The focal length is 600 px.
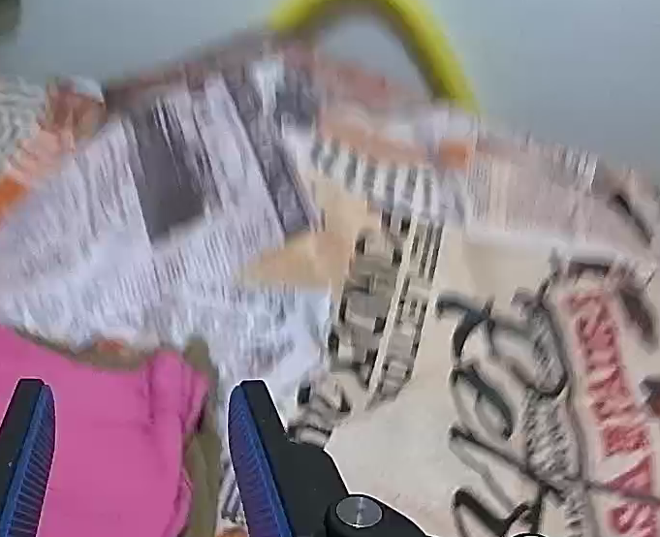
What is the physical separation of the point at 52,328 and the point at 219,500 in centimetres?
21.1

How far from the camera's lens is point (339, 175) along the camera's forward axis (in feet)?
1.721

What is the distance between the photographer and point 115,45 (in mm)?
1386

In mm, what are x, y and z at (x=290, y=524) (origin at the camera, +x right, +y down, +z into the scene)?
(-4, 37, 81)

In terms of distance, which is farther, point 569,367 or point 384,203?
point 384,203

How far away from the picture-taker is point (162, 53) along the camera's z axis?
4.555ft

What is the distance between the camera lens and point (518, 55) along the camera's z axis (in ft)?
4.110

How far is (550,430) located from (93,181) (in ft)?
1.475

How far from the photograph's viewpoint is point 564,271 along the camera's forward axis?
0.490 metres

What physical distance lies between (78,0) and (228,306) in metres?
1.228

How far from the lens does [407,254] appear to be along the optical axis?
50.5 centimetres

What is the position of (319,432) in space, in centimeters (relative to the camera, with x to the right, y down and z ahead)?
(-0.3, 9.1, 32.7)

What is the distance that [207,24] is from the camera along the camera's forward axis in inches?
52.18

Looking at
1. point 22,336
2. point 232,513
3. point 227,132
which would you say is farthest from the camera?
point 227,132

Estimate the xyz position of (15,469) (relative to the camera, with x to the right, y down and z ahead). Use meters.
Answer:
(-0.046, 0.032, 0.079)

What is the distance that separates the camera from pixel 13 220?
0.520 metres

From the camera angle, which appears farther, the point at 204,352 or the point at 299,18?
the point at 299,18

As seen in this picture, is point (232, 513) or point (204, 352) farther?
point (204, 352)

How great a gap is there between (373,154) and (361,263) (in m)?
0.118

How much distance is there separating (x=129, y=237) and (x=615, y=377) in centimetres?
41.8

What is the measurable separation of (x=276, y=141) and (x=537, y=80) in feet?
3.198

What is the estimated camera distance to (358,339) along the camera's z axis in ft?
1.469

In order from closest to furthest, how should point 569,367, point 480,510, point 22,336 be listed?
point 480,510 < point 22,336 < point 569,367
